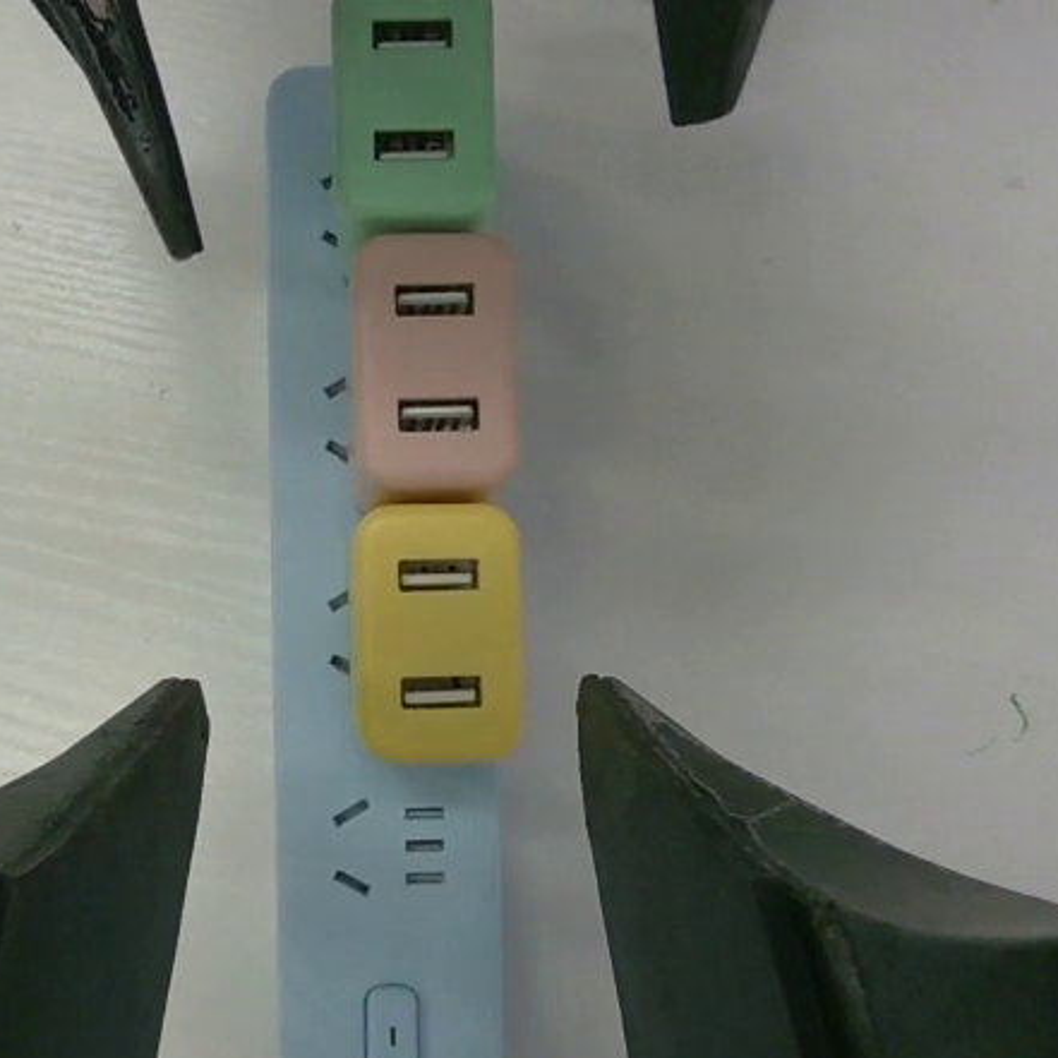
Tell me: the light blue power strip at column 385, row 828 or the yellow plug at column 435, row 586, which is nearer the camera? The yellow plug is closest.
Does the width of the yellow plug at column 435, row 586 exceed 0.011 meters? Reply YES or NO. YES
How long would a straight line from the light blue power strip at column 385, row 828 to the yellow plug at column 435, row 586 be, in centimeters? I'd say 6.4 centimeters.
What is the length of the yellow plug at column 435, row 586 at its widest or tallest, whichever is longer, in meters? It measures roughly 0.039 meters.
